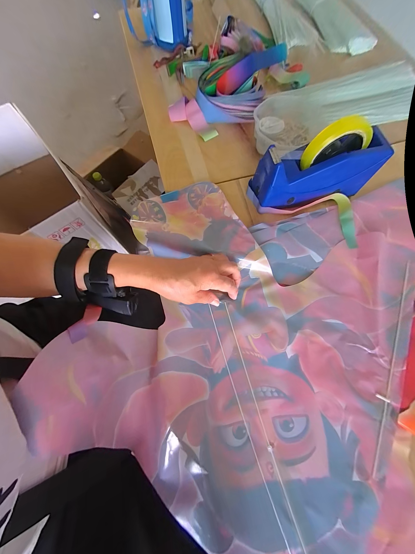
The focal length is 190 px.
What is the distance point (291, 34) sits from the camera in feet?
1.708

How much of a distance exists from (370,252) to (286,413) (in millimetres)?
301

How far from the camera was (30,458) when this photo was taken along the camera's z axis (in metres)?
0.171

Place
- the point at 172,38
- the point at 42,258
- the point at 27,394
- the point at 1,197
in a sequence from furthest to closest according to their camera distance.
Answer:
the point at 1,197 > the point at 172,38 > the point at 42,258 > the point at 27,394

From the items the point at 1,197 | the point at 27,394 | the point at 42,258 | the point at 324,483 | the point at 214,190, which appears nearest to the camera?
the point at 27,394

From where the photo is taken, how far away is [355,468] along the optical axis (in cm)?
24.2

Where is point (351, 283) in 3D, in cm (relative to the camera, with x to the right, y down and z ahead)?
(24.5, 1.1, 31.7)

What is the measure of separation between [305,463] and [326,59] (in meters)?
0.950

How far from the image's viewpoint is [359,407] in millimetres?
261

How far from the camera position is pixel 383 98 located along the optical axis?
1.545 feet

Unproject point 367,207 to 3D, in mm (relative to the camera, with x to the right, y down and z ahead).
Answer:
(316, -137, 367)

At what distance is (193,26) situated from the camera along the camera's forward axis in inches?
24.41

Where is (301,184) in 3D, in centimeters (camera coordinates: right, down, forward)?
(16.2, -15.9, 32.0)

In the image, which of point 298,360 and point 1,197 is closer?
point 298,360

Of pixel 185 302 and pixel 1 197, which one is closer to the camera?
pixel 185 302

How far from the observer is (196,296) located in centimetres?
26.0

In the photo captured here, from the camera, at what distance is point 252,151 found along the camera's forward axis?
0.437 m

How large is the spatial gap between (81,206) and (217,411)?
0.578 m

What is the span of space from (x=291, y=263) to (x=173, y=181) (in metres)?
0.299

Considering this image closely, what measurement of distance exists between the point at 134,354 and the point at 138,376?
1.42 inches

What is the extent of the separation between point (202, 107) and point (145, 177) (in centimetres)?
34.2

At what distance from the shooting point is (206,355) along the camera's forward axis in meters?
0.293
